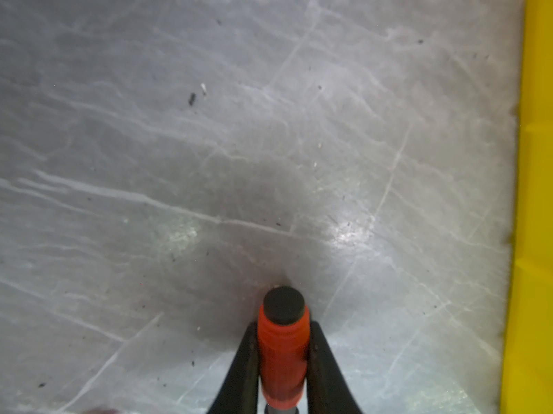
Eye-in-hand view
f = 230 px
<question>In three-dimensional space, how far apart are the spot at (459, 130) and the spot at (352, 242) (meters)? No need to be exact.</question>
<answer>0.05 meters</answer>
<question>Estimate depth: the spot at (124, 32). I need it in meters. No need to be exact.</question>
<answer>0.07 meters</answer>
<question>What is the depth value of the spot at (385, 373) (meters)? No need to be exact.</question>
<answer>0.11 meters</answer>
<question>How far is the spot at (385, 373) located from the spot at (124, 32) (meters)? No need to be exact.</question>
<answer>0.16 meters</answer>
<question>Estimate the real-world distance between the spot at (377, 42) and the spot at (417, 313). I need it in meters. No need to be exact.</question>
<answer>0.10 meters</answer>
<question>whats closer to the camera the spot at (417, 313) or the spot at (377, 42)</question>
<answer>the spot at (377, 42)</answer>
